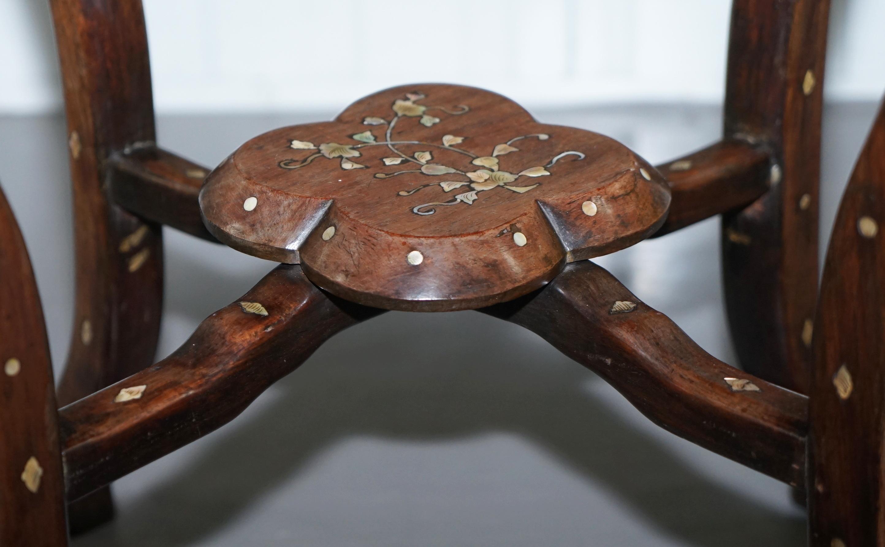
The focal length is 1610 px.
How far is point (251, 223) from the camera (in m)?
0.688
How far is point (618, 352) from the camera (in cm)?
67.3
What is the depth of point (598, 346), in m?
0.682
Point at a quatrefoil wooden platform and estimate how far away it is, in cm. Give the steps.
Location: (434, 198)
Endpoints: (200, 202), (667, 198)
Apparent size = sqrt((667 - 200)**2 + (202 - 198)**2) = 467 px
Physical size ~ 20.0 cm
Distance = focal length * physical size / apparent size = 1610 * 20.0 / 467 = 69.0 cm
